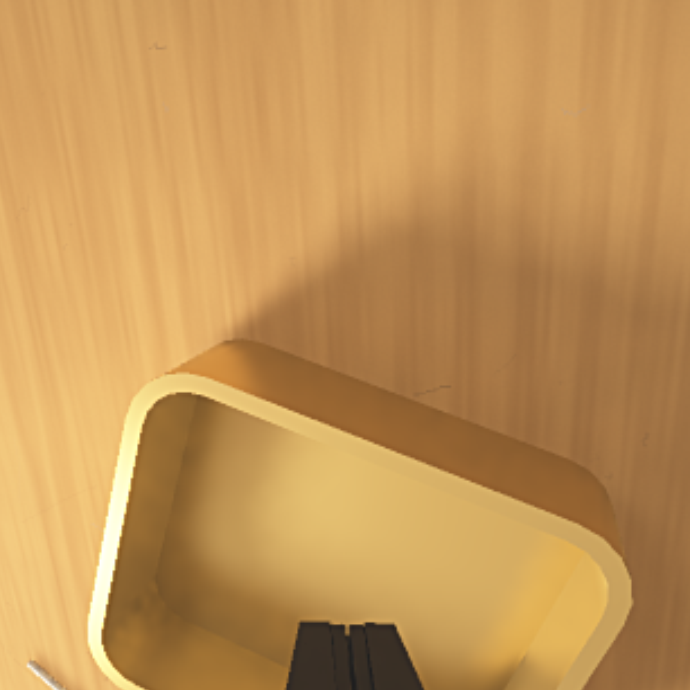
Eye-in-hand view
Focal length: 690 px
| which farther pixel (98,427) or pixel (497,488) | pixel (98,427) |
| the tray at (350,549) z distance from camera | 21.3 centimetres |
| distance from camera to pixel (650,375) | 18.5 centimetres |
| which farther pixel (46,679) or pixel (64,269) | pixel (46,679) |
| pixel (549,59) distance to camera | 17.6 centimetres |
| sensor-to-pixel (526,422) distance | 19.5 centimetres |
